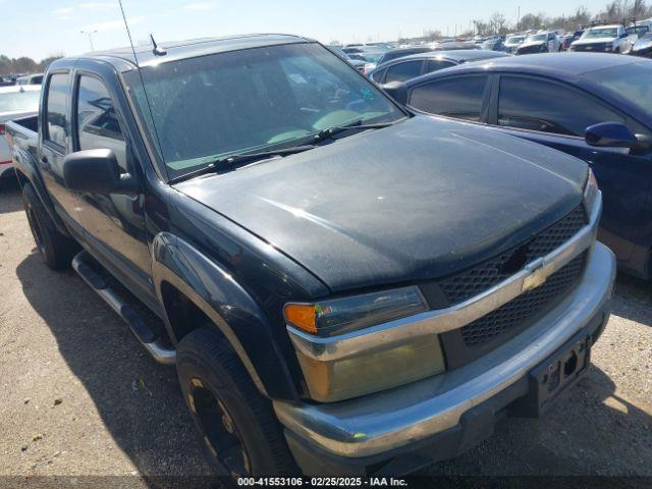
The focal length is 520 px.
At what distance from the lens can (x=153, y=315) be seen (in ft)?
13.1

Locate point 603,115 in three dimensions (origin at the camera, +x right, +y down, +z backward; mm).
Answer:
(1960, -910, -3691)

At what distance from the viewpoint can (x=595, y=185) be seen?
8.47 feet

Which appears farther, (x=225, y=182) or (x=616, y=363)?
(x=616, y=363)

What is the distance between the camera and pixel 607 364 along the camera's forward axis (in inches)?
119

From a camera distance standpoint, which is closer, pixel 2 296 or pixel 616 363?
pixel 616 363

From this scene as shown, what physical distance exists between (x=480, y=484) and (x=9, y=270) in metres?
5.03

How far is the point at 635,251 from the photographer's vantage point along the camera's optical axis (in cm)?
349

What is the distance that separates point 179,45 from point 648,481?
3.36m

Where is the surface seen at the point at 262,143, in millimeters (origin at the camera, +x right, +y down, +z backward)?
(-331, -527, -2717)

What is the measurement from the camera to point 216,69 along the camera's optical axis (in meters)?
2.92

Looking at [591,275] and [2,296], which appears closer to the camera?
[591,275]

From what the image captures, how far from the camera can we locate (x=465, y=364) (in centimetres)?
184

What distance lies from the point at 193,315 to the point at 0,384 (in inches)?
71.2

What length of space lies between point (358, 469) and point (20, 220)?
6.92 metres

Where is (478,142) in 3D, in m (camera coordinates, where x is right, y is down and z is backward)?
(0.78, -0.53, -2.68)

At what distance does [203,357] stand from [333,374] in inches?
26.9

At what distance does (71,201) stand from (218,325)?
2285 mm

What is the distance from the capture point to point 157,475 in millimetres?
2562

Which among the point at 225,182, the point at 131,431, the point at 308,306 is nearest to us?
the point at 308,306

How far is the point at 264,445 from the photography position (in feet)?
6.38

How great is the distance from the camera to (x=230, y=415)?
2.06 meters

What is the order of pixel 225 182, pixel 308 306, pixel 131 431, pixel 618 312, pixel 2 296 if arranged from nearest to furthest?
pixel 308 306
pixel 225 182
pixel 131 431
pixel 618 312
pixel 2 296
